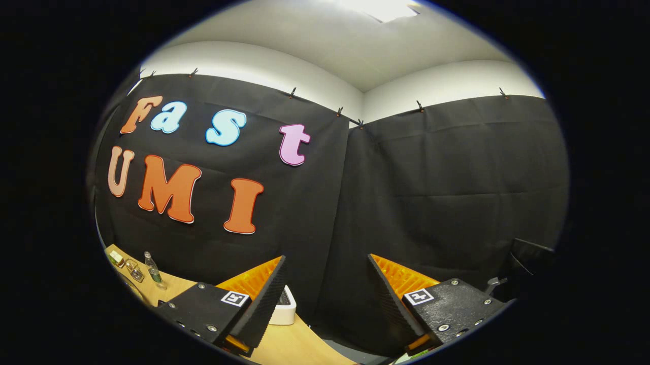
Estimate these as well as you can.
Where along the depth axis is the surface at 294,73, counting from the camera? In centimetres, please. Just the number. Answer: 163.8
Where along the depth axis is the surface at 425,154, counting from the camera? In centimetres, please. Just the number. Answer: 73.1
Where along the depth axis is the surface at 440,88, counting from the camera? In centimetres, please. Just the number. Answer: 111.1
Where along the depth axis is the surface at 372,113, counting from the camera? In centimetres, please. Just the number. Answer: 195.6
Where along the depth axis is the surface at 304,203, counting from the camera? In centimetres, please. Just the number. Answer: 90.1
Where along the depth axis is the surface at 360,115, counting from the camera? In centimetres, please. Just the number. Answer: 218.0
